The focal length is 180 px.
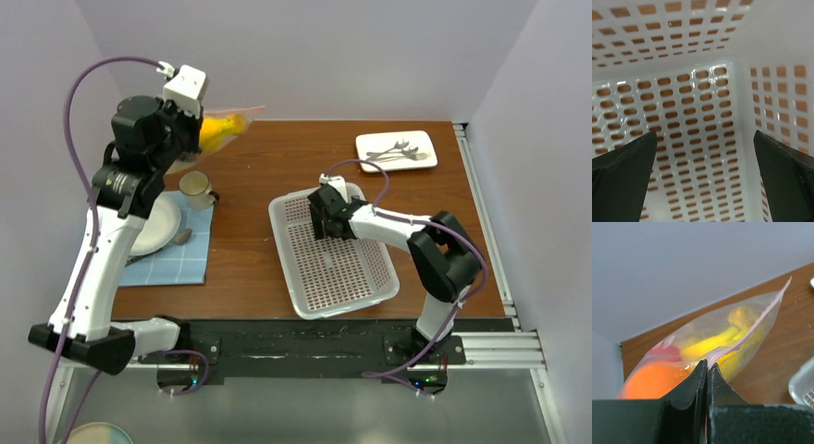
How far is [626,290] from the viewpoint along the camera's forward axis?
577 millimetres

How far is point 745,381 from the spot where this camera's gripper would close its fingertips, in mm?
421

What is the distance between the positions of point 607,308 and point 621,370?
0.227m

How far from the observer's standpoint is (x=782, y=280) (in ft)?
2.222

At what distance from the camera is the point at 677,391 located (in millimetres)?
85

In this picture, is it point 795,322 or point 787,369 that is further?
point 795,322

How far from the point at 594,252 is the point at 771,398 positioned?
0.597 meters

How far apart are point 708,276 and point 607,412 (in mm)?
621

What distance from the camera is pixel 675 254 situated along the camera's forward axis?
523mm

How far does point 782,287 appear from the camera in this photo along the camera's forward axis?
2.179 feet

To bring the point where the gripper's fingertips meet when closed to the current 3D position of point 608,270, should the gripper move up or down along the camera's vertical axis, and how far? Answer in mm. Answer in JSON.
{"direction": "up", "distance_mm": 195}

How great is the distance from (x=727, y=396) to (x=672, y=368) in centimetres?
9.5

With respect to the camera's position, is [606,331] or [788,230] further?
[606,331]

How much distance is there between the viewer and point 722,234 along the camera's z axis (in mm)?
509

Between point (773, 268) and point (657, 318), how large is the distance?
1.575 ft

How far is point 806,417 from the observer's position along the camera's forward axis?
0.030 metres

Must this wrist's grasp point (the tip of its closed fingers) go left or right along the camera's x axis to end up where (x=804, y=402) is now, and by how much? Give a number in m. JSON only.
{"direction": "right", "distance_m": 0.267}

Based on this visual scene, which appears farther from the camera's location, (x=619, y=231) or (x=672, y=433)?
(x=619, y=231)

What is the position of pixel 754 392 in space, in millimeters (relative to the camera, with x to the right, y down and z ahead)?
(150, 174, 509)

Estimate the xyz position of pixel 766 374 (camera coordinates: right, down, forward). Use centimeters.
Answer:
(19.0, 12.4, 52.5)

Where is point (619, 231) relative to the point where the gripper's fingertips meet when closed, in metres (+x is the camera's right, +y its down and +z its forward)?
(-0.201, -0.265, 0.296)

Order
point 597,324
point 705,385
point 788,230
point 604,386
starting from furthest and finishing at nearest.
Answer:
point 597,324
point 604,386
point 788,230
point 705,385

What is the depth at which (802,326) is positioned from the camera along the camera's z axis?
56.6 centimetres

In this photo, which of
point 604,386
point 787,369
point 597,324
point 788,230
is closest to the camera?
point 787,369

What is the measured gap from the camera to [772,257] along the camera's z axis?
24.39 inches

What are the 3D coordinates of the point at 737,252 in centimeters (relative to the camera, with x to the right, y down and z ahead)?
(11.2, -25.8, 56.8)

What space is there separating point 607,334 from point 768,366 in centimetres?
59.3
